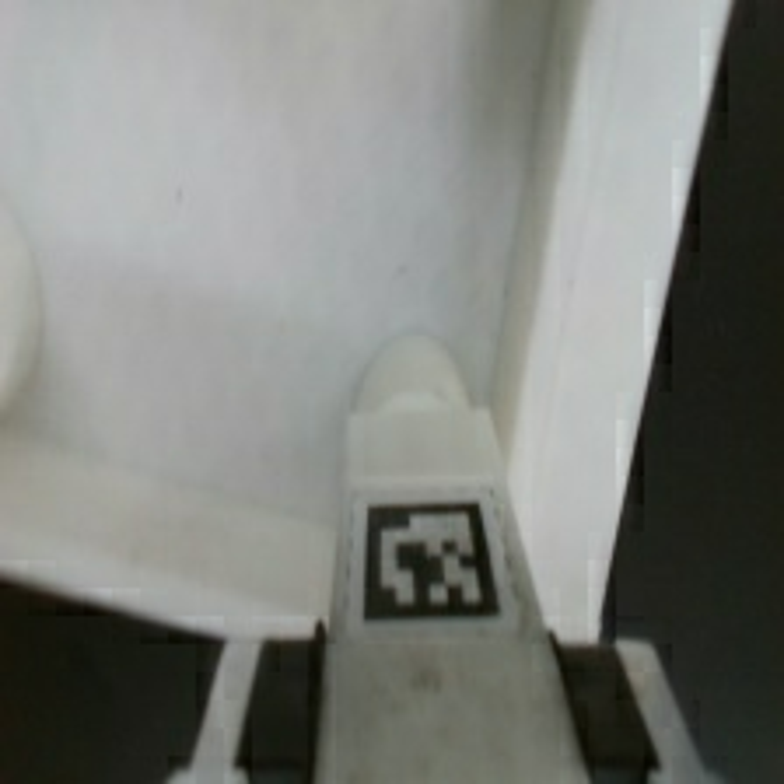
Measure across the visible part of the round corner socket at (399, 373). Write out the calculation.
True size ≈ 2.4 cm
Opposite edges: (364, 375), (455, 371)
Size in pixels = sqrt((455 - 364)^2 + (375 - 371)^2) = 91 px
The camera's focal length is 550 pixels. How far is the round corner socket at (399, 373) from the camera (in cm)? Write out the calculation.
Depth = focal length * true size / size in pixels = 550 * 2.4 / 91 = 14.5 cm
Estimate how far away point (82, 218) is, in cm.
14.4
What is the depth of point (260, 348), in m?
0.151
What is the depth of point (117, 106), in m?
0.139
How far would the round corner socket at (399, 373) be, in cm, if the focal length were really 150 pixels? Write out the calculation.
Depth = focal length * true size / size in pixels = 150 * 2.4 / 91 = 4.0 cm
